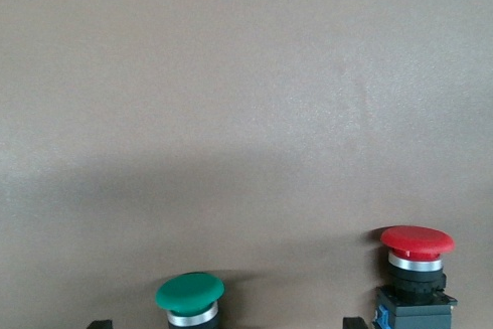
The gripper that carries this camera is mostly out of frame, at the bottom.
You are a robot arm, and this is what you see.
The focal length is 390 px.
tool tip to the red-capped button at (414,242) along axis ... 4.7 centimeters.
fingertip-to-green button at (187,295) distance ... 5.6 centimeters.
L/R of the red-capped button at (414,242) w.r.t. gripper ... Right.
Cam-frame end effector up/down to face the red-capped button at (414,242) ... Up.
